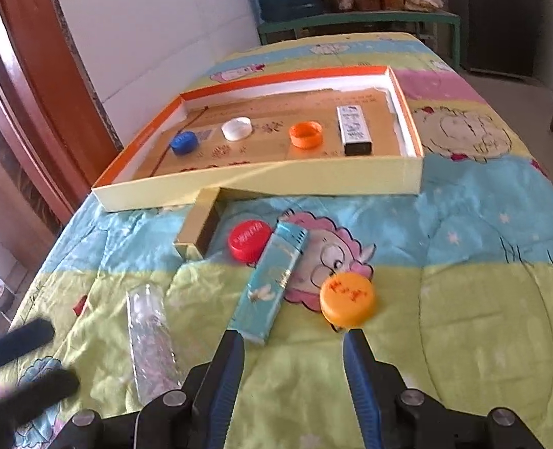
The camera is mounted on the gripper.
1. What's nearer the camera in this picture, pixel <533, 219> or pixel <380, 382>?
pixel <380, 382>
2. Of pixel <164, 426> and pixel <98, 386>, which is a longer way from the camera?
pixel <98, 386>
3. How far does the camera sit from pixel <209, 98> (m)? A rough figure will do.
0.43 m
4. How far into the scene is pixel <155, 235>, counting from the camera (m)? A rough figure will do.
0.25 m
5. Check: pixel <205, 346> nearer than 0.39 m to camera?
yep
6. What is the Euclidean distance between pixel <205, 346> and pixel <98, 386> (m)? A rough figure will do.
0.08 m
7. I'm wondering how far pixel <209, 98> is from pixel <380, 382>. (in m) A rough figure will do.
0.44 m
